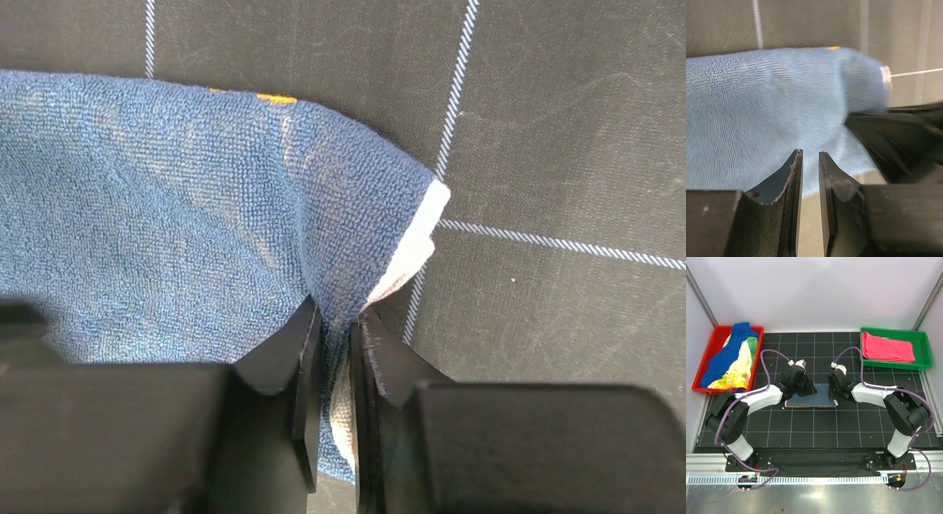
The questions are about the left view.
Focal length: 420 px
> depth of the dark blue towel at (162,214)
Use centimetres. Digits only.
15.0
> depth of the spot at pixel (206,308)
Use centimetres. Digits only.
15.7
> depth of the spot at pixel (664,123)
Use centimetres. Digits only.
12.2
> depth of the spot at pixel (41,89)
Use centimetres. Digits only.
14.3
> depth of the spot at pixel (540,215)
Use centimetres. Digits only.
13.6
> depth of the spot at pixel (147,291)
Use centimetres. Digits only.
16.0
